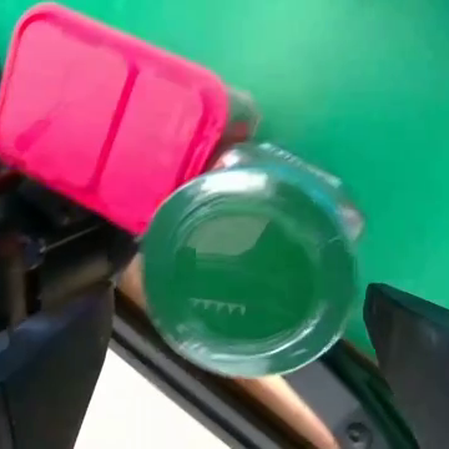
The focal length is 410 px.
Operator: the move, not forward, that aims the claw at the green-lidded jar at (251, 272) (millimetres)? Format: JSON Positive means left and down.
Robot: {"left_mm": -5, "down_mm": -13}
